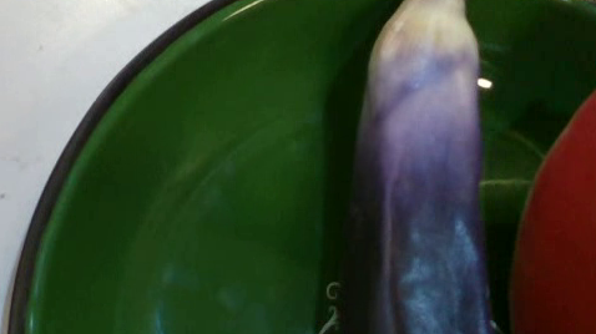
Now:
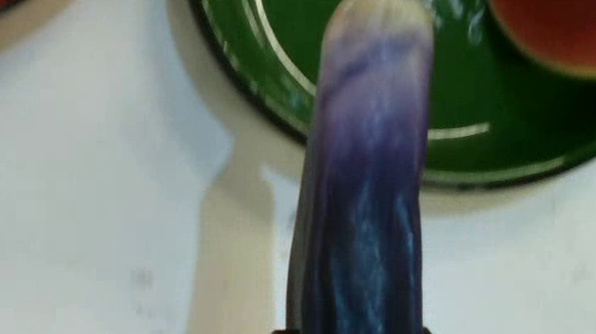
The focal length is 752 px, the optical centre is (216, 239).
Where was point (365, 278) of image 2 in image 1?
moved
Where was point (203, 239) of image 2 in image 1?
out of view
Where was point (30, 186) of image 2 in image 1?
out of view
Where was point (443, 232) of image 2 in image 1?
out of view
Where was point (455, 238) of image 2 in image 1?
out of view
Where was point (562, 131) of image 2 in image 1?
out of view
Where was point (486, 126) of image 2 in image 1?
out of view
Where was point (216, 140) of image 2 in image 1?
out of view
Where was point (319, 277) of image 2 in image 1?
moved
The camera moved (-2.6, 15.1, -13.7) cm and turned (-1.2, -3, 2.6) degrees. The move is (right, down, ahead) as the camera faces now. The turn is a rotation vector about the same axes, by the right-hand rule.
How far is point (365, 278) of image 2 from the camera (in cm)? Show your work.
In image 1: it moved, so can't triangulate
Depth by eye ≈ 15.8 cm
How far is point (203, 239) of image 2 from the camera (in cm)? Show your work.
In image 1: out of view, so can't triangulate
Depth by eye ≈ 32.8 cm
